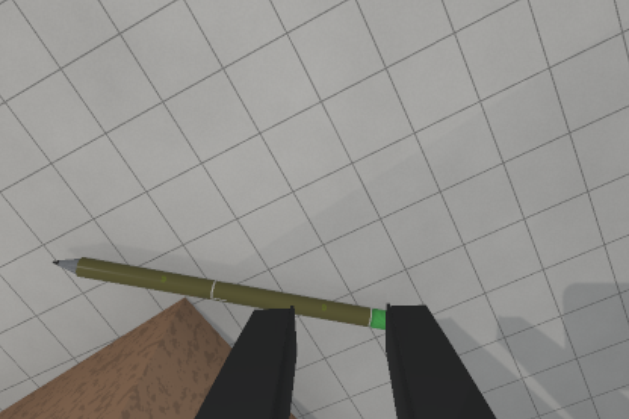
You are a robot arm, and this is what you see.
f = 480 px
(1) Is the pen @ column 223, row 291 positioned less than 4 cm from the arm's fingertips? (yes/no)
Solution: No.
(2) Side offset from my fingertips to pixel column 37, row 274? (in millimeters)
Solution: For pixel column 37, row 274: 119 mm left.
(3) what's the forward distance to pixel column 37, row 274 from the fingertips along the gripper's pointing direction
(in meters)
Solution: About 0.086 m along the axis.
